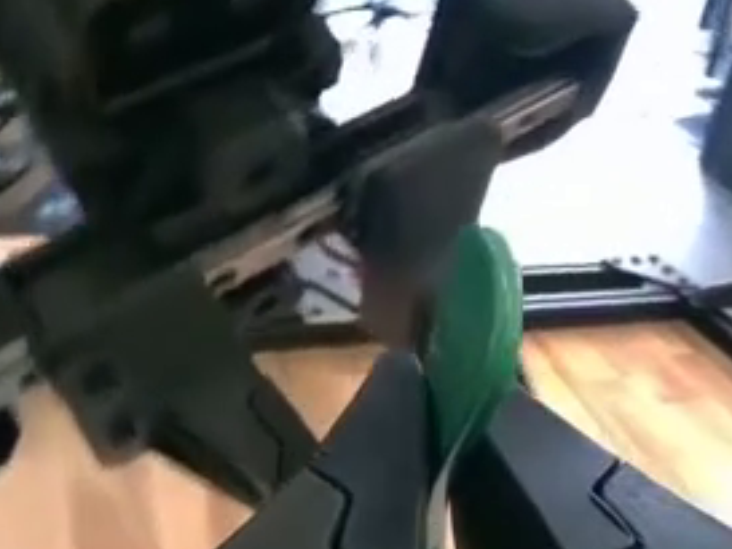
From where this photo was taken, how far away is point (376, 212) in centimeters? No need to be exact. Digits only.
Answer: 17
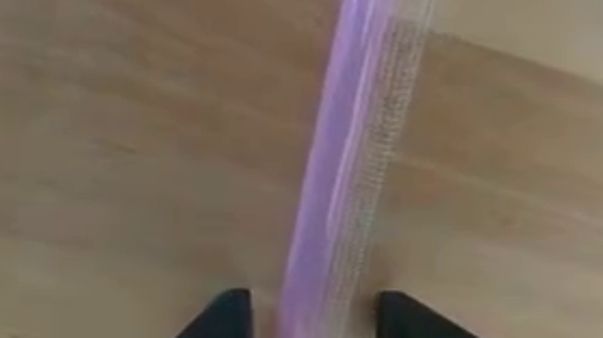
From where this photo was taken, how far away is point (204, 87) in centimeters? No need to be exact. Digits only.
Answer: 9
